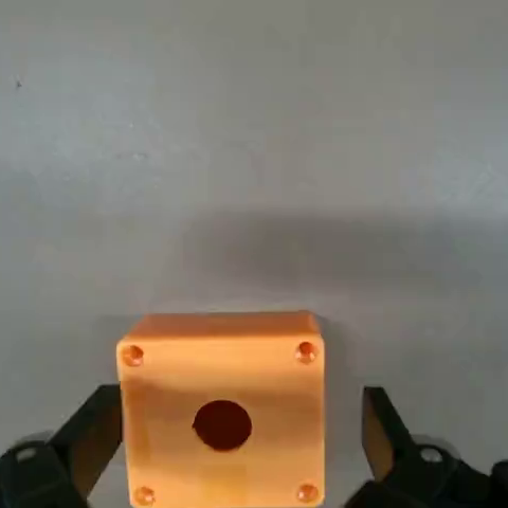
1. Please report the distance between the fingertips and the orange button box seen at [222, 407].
1 centimetre.
